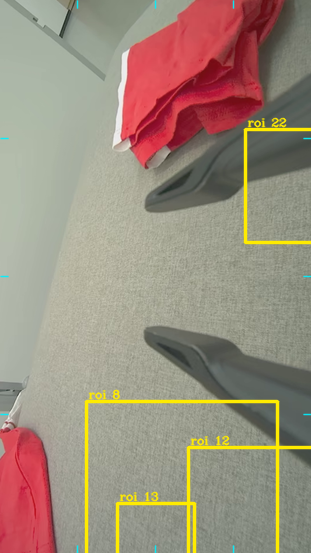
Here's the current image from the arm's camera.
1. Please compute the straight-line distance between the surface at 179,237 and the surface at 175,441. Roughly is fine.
16 centimetres
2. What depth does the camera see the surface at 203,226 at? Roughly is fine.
23 centimetres
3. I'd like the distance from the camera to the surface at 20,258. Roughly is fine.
68 centimetres
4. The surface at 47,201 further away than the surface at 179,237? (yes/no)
Yes
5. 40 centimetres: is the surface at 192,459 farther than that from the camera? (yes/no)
No
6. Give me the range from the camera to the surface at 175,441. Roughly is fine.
20 centimetres
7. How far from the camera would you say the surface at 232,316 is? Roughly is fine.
20 centimetres
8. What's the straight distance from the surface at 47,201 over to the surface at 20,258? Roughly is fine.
17 centimetres
